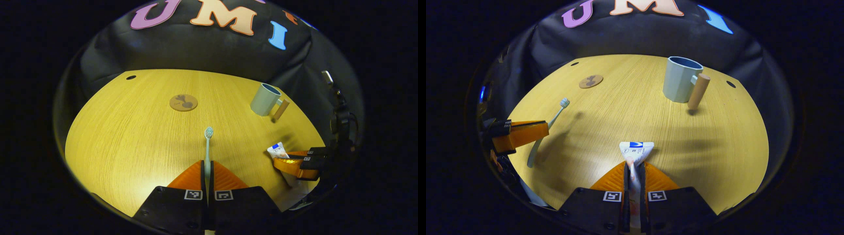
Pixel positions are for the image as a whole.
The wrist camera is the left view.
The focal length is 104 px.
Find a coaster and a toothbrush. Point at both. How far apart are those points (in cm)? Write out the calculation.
Coaster: at (183, 102), depth ≈ 27.4 cm
Toothbrush: at (208, 143), depth ≈ 17.0 cm
Difference in the image plane ≈ 11.7 cm
Depth difference = 27.4 − 17.0 = 10.4 cm
Straight-line distance = √(difference in the image plane² + depth difference²) = √(11.7² + 10.4²) = 15.7 cm
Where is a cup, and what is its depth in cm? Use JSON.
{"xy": [264, 103], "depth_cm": 27.2}
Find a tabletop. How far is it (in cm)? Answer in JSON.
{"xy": [131, 137], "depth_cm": 16.7}
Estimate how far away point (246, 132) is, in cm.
23.7
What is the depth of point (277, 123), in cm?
28.9
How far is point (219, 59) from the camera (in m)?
0.46
